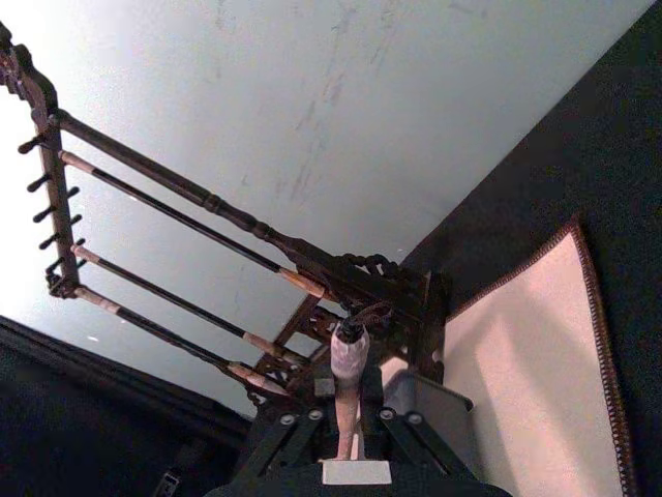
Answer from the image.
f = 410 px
- 3D distance between the spot at pixel (x=635, y=195) and the handle at (x=348, y=357): 6.8 in
- proximity winner the handle at (x=348, y=357) vs the spot at pixel (x=134, y=217): the handle at (x=348, y=357)
- the spot at pixel (x=116, y=214) depth value: 24.2 in
- 3D distance between the spot at pixel (x=224, y=354) and the spot at pixel (x=281, y=196): 19.9 in
